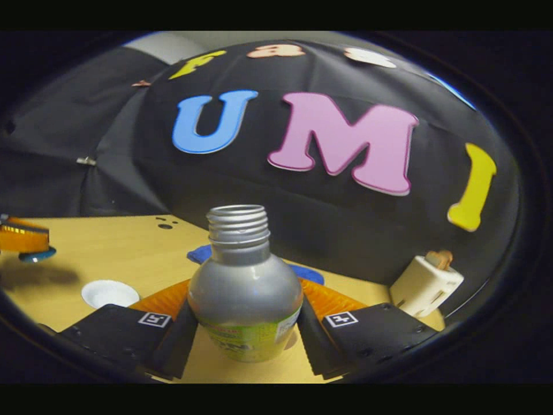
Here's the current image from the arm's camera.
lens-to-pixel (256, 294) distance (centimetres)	8.1
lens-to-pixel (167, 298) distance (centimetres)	8.9
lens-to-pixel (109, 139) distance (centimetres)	51.5
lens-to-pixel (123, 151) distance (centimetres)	56.9
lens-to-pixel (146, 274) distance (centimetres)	25.1
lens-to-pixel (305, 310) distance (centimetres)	9.7
